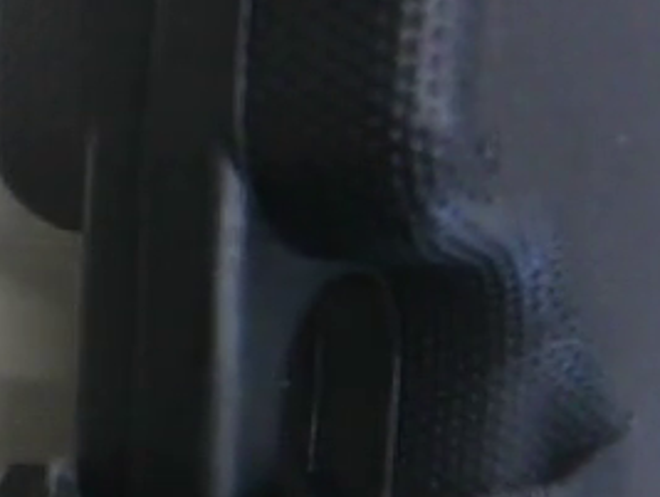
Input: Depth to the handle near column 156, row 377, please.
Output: Roughly 105 millimetres
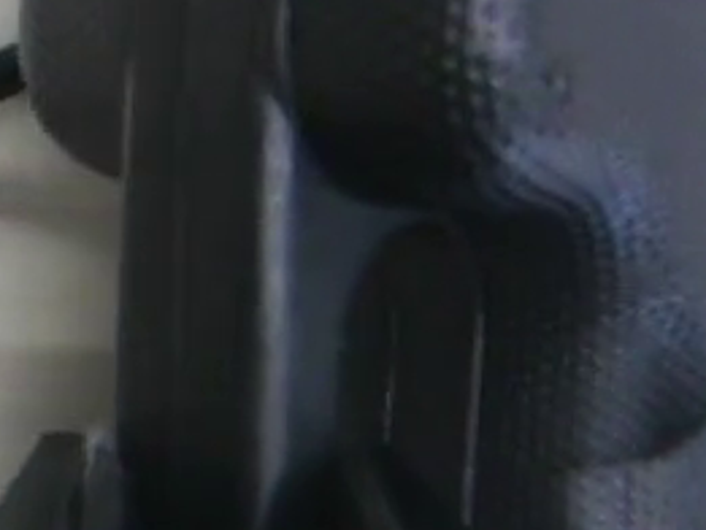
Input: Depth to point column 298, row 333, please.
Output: Roughly 107 millimetres
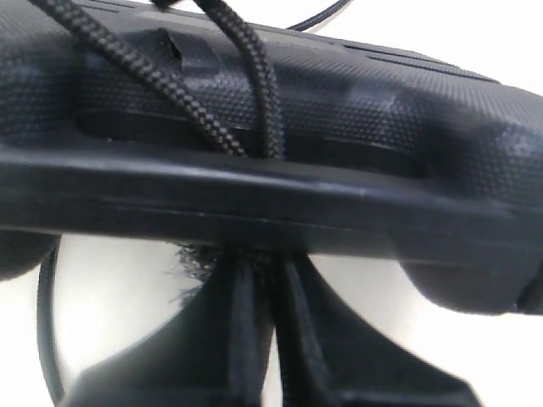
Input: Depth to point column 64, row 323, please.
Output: Roughly 242 millimetres
